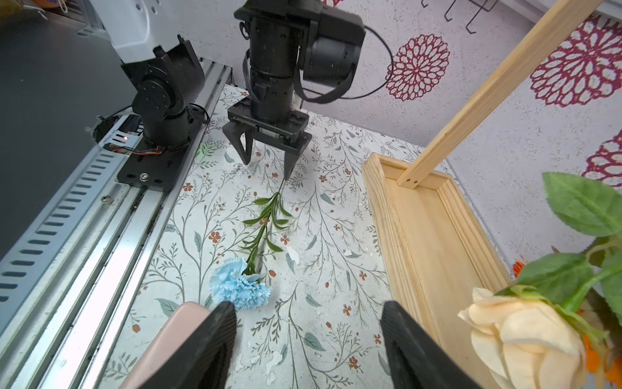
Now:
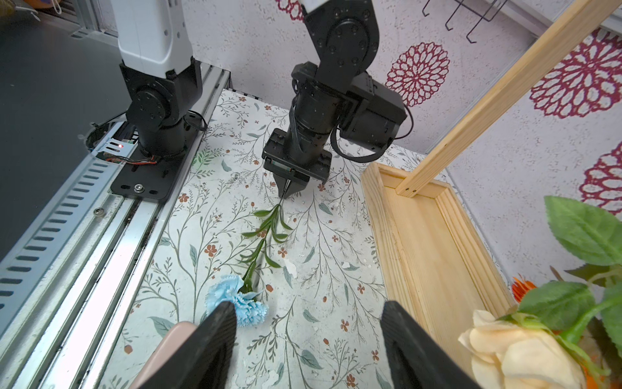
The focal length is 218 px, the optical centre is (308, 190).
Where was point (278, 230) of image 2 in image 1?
[278, 217]
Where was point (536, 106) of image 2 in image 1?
[538, 96]
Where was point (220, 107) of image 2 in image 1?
[222, 101]
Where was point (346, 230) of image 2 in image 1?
[348, 220]
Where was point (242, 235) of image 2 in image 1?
[245, 223]
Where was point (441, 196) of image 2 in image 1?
[442, 187]
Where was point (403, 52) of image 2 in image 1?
[403, 44]
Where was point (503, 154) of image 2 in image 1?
[505, 145]
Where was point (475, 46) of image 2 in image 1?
[475, 37]
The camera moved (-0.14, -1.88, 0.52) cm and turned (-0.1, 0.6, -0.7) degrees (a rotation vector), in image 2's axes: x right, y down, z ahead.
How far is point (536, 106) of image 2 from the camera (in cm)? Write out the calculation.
Same point in image 1: (538, 96)
Lens distortion: small
Without the rotation = (538, 96) rotated by (0.1, -0.6, 0.7) degrees = (535, 99)
Parallax in y = 99 − 106 = -7 px, too small to triangulate
Estimated depth ≈ 55.2 cm
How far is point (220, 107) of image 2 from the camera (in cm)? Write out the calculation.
Same point in image 1: (222, 101)
Lens distortion: small
Without the rotation = (222, 101) rotated by (0.1, -0.6, 0.7) degrees = (220, 99)
Parallax in y = 99 − 107 = -8 px, too small to triangulate
Estimated depth ≈ 49.3 cm
